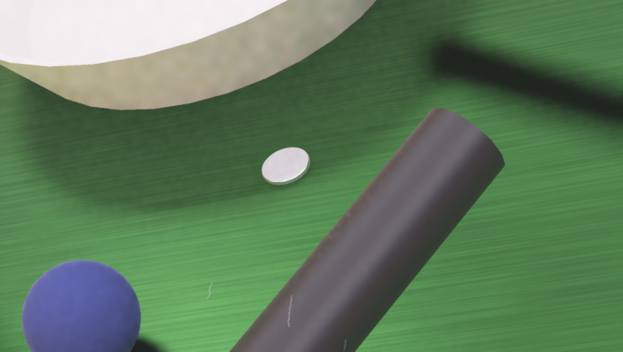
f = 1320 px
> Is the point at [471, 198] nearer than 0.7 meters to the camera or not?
Yes
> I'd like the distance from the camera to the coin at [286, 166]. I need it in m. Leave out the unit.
0.502
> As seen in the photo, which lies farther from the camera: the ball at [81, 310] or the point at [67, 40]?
point at [67, 40]
